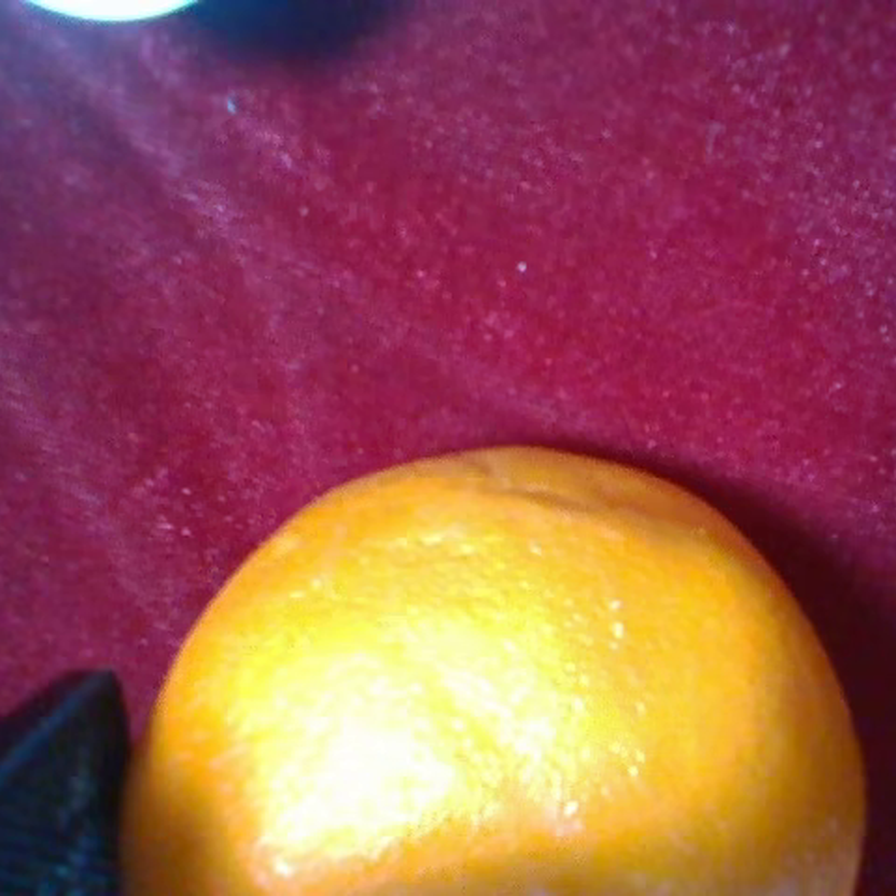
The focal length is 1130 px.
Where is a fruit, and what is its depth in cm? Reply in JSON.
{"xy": [499, 691], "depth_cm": 9.5}
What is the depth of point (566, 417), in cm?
13.7
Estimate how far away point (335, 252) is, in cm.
13.0
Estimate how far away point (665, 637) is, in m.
0.10
